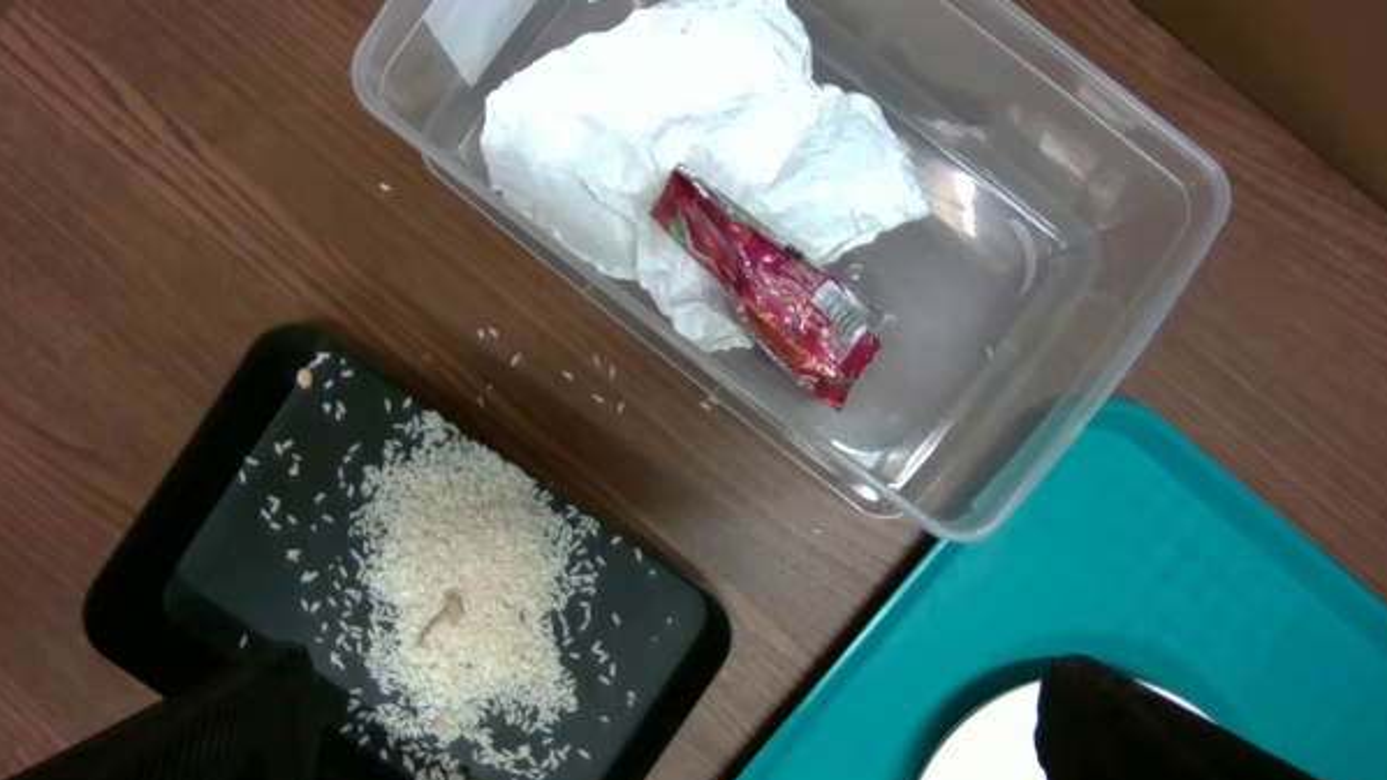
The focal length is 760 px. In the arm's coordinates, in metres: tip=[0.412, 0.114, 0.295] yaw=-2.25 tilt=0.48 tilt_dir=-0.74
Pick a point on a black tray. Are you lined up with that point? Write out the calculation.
Black tray: pixel (200, 591)
Where the gripper would land: (666, 498)
Error right in the image ~ -0.244 m
Error up in the image ~ -0.052 m
Image right, in the arm's axes = (cos(yaw), sin(yaw)) = (cos(-2.25), sin(-2.25)) = (-0.628, -0.778)
Image up, in the arm's axes = (-sin(yaw), cos(yaw)) = (0.778, -0.628)
Move = error right * image right + error up * image up = -0.244 * (-0.628, -0.778) + (-0.052) * (0.778, -0.628) = (0.113, 0.222) m
New position = tip + move = (0.412, 0.114) + (0.113, 0.222) = (0.525, 0.336) m
Distance to move = sqrt(0.113**2 + 0.222**2) = 0.249 m
Lined up (within 0.02 m)? 0.249 >= 0.02, so no
